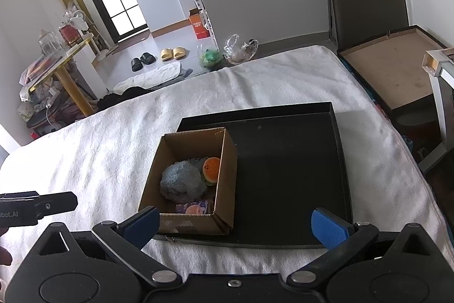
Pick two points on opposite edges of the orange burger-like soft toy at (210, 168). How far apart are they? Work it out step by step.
True size ≈ 5.7 cm
Edges: (208, 185), (212, 157)
Size in the image = sqrt((212 - 208)^2 + (185 - 157)^2) = 28 px
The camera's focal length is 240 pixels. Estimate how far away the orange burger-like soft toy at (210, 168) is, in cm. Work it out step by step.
Depth = focal length * true size / size in the image = 240 * 5.7 / 28 = 48.9 cm
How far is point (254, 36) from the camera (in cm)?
151.9
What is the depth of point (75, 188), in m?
0.611
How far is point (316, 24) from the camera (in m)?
1.496
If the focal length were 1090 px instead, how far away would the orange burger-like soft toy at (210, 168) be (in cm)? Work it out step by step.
Depth = focal length * true size / size in the image = 1090 * 5.7 / 28 = 221.9 cm
